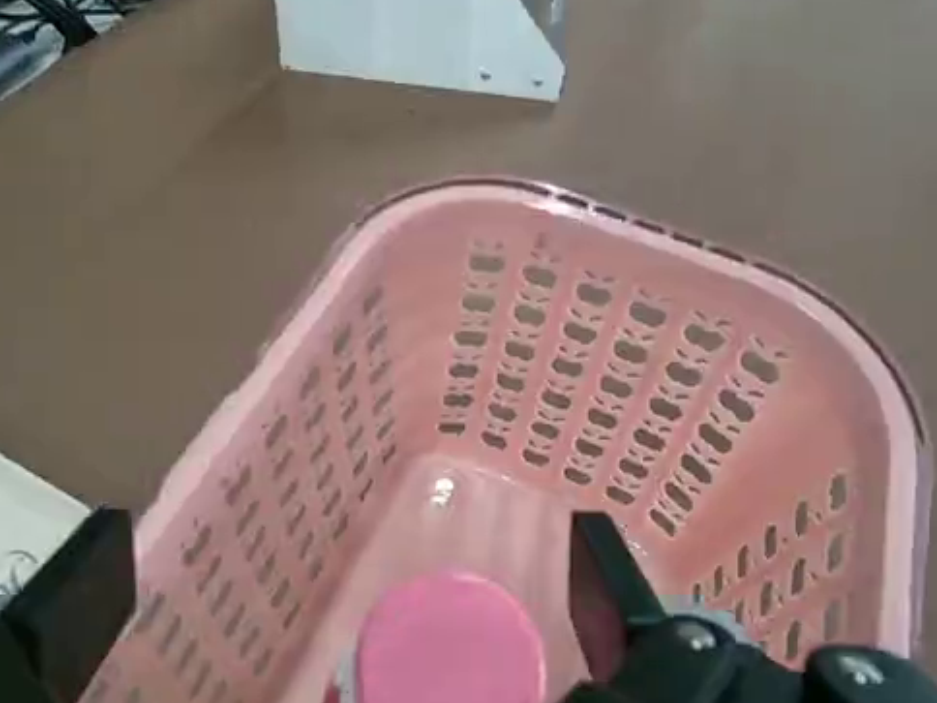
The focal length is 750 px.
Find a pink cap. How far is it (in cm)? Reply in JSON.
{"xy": [448, 655], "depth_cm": 15.7}
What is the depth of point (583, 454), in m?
0.358
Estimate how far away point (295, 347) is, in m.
0.246
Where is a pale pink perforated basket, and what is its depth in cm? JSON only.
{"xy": [508, 355], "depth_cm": 33.7}
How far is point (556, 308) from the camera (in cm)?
30.9
